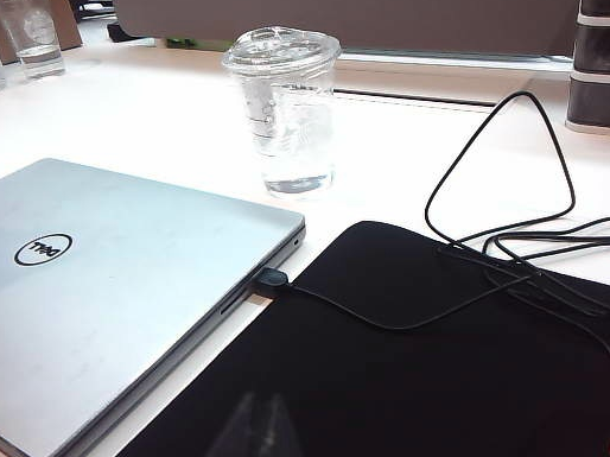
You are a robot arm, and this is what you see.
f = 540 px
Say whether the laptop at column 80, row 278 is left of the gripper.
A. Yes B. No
A
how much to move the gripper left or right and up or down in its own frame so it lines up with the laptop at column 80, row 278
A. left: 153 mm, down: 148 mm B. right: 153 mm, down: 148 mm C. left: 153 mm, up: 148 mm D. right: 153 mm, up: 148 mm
A
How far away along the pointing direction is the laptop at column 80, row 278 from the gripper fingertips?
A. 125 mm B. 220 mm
B
